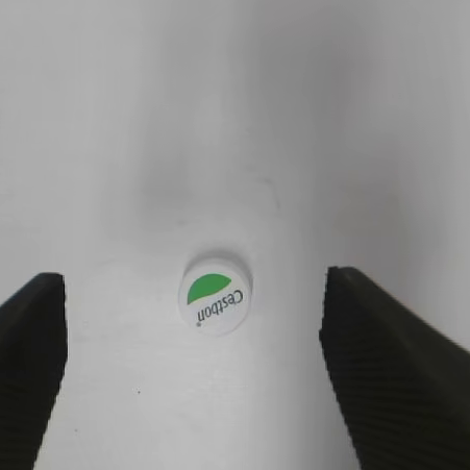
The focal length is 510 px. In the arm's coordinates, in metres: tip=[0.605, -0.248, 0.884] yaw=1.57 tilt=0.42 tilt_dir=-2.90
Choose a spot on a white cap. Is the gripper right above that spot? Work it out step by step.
White cap: pixel (215, 292)
Where the gripper would land: (212, 261)
Gap right in the picture: about 0.001 m
Gap up in the picture: about -0.012 m
Picture right, in the arm's axes = (cos(yaw), sin(yaw)) = (cos(1.57), sin(1.57)) = (0.001, 1.000)
Picture up, in the arm's axes = (-sin(yaw), cos(yaw)) = (-1.000, 0.001)
Move = gap right * picture right + gap up * picture up = 0.001 * (0.001, 1.000) + (-0.012) * (-1.000, 0.001) = (0.012, 0.001) m
Goal = tip + move = (0.605, -0.248) + (0.012, 0.001) = (0.617, -0.247) m
Distance to move = sqrt(0.012^2 + 0.001^2) = 0.012 m
Lined up (within 0.02 m)? 0.012 < 0.02, so yes
